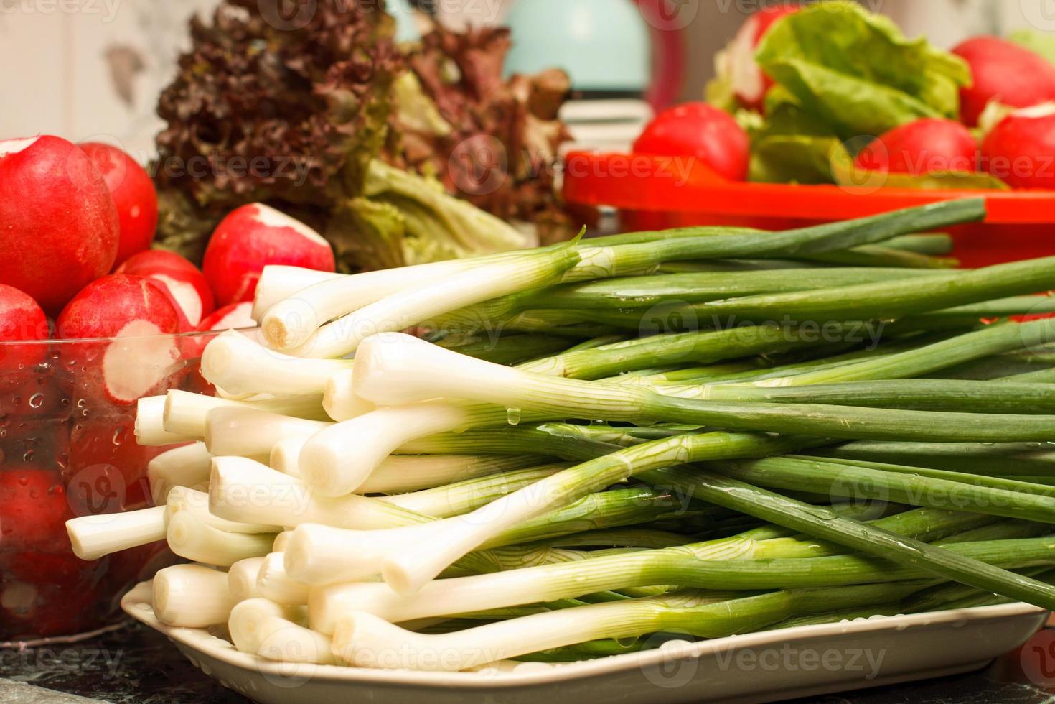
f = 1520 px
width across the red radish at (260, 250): 1.3 inches
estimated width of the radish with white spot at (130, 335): 1.5 inches
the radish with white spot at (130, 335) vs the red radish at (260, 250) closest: the radish with white spot
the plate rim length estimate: 9.2 inches
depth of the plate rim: 15.0 inches
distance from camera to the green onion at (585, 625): 15.4 inches
